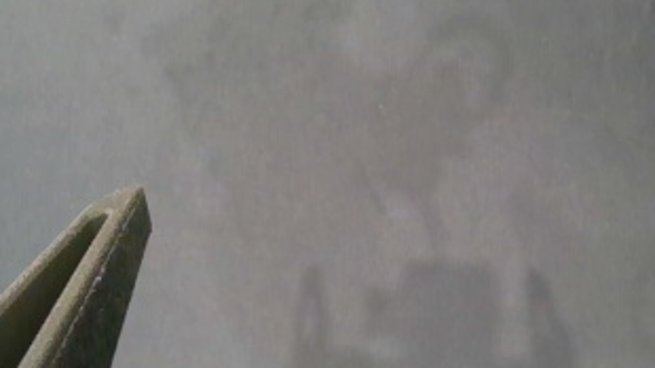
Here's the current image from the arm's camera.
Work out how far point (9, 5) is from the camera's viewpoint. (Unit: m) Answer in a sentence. In camera coordinates, point (9, 5) has a depth of 0.356 m.
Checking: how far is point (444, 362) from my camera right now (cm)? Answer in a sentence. Relative to the camera, point (444, 362) sits at a depth of 31.7 cm.
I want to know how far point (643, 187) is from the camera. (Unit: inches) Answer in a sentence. The range from the camera to point (643, 187) is 12.2 in.
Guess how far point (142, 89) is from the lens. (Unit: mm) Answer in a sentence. Point (142, 89) sits 344 mm from the camera.
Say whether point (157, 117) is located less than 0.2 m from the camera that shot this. No
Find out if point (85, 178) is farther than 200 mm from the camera Yes
